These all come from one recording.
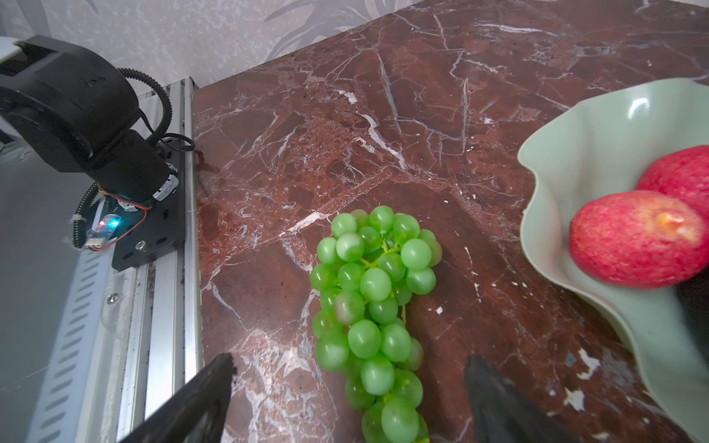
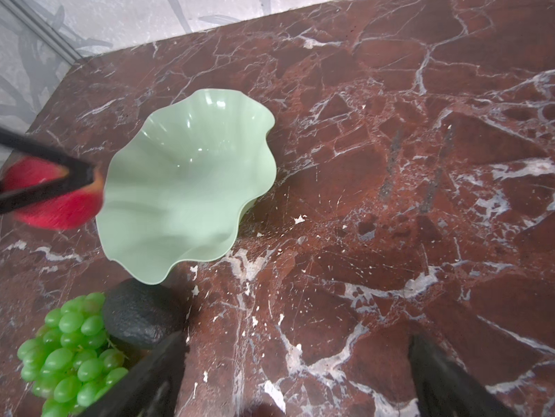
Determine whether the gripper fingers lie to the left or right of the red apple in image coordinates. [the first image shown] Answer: left
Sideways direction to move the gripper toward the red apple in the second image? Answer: left
